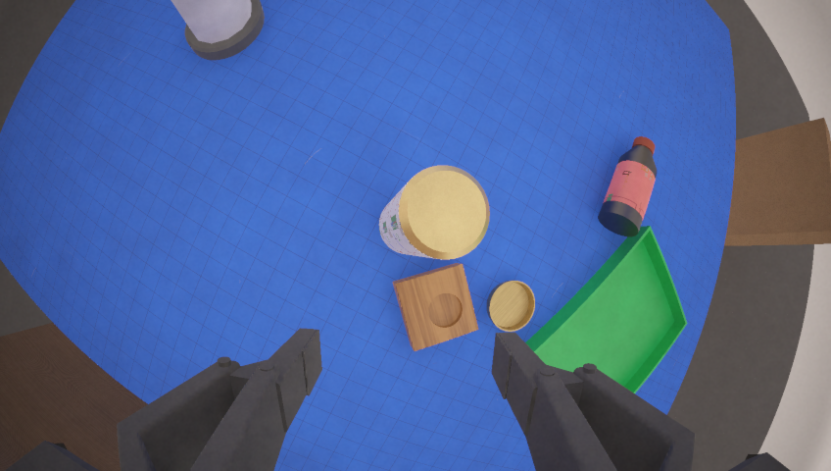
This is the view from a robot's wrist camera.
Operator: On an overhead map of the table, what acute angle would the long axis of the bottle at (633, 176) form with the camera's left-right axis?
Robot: approximately 59°
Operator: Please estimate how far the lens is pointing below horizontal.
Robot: approximately 79°
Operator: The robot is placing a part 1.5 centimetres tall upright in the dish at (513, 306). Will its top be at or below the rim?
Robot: no
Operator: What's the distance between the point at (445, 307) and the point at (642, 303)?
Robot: approximately 27.7 centimetres
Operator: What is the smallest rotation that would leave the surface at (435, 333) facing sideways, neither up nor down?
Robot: approximately 90°
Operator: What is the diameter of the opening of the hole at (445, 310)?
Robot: approximately 3.2 centimetres
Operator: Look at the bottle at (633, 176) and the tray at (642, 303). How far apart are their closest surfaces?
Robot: approximately 1.3 centimetres
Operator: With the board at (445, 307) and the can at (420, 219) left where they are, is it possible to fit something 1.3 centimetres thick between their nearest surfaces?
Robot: yes
